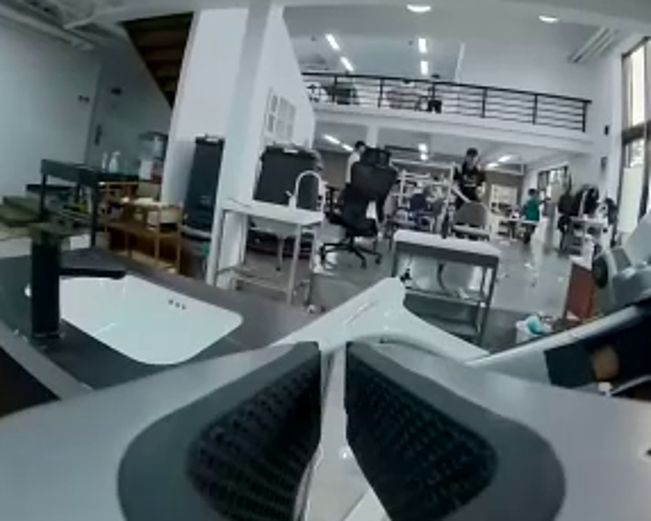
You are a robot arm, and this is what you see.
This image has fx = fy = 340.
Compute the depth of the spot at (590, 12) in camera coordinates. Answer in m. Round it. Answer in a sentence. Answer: The camera is separated from the spot at (590, 12) by 1.7 m.
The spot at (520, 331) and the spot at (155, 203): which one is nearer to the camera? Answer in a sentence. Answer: Checking the spot at (520, 331) against the spot at (155, 203), the one with less depth is the spot at (520, 331).
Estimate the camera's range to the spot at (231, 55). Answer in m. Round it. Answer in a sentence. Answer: The photo places the spot at (231, 55) at a depth of 3.4 m.
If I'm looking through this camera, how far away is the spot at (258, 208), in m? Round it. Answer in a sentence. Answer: The spot at (258, 208) appears at a camera distance of 2.7 m.
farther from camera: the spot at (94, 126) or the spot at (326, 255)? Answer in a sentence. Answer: In terms of distance to the camera, between the spot at (94, 126) and the spot at (326, 255) the larger belongs to the spot at (94, 126).
